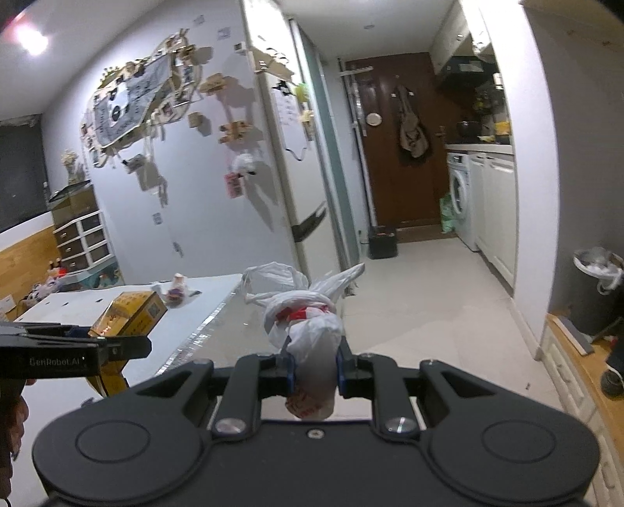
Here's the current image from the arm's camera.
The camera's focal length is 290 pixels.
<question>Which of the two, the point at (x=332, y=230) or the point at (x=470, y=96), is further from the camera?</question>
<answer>The more distant is the point at (x=470, y=96).</answer>
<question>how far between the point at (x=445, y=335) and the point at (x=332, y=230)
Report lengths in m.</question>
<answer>It comes to 0.87 meters.</answer>
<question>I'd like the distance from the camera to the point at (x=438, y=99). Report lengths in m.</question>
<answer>Roughly 2.44 meters from the viewpoint.</answer>
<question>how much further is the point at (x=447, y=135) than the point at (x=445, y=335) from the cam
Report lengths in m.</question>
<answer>1.19 meters.</answer>
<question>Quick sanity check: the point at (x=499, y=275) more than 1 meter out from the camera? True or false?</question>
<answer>true</answer>
